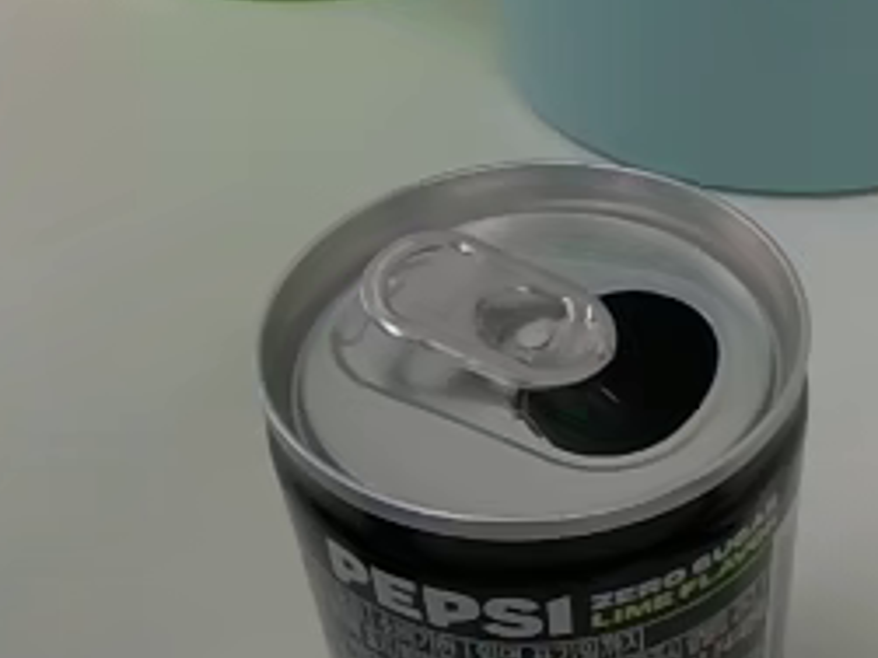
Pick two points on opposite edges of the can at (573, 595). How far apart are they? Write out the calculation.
Physical span: about 4.7 cm
Edges: (309, 584), (784, 604)
Span in the image = sqrt((784 - 309)^2 + (604 - 584)^2) = 475 px
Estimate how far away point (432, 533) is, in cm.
11.5
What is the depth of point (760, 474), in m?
0.12
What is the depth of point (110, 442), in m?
0.26
